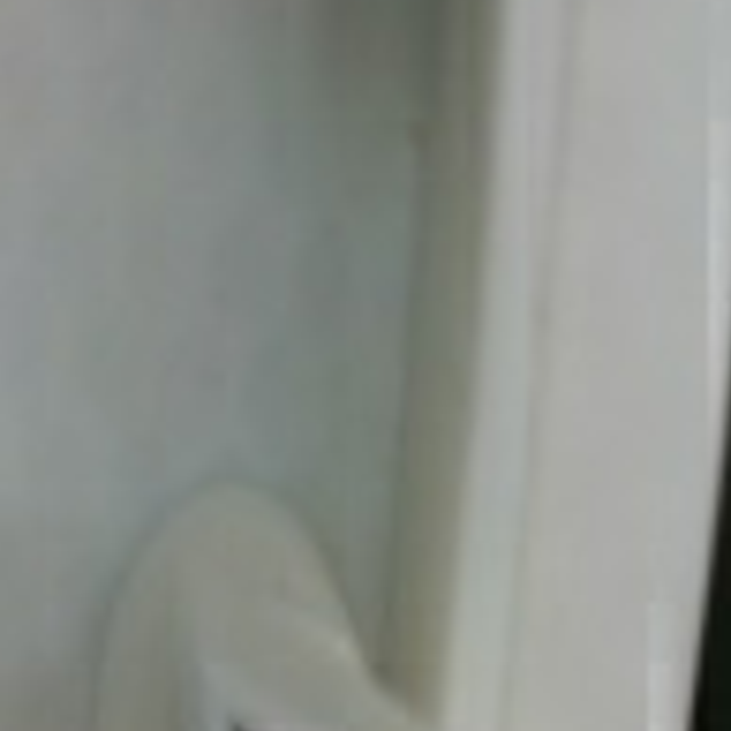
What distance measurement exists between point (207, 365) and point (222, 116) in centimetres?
1.7

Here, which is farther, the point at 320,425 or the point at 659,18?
the point at 320,425

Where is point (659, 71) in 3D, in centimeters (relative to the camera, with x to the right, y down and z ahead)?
(2.9, -1.6, 12.1)

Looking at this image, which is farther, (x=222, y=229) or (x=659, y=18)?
(x=222, y=229)

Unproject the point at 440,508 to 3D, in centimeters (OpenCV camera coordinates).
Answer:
(0.8, 0.9, 13.1)

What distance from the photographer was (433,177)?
14.1 centimetres

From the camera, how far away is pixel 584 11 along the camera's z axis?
12.0 cm

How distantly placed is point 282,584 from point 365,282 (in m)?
0.025

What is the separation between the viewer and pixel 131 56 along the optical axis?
0.137 m

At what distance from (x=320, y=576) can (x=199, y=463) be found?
0.055ft

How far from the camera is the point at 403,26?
0.143m

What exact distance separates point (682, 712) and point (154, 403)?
63mm

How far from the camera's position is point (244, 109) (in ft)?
0.461

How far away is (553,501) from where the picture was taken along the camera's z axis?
0.408 feet

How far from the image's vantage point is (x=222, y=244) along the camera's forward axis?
14.1 centimetres

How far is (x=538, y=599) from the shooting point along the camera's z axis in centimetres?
12.5

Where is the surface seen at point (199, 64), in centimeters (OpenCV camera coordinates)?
(-1.9, -2.0, 13.9)

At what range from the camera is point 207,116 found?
5.50 inches

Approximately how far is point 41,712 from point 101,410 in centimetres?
2.2

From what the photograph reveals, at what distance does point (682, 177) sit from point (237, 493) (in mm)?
56
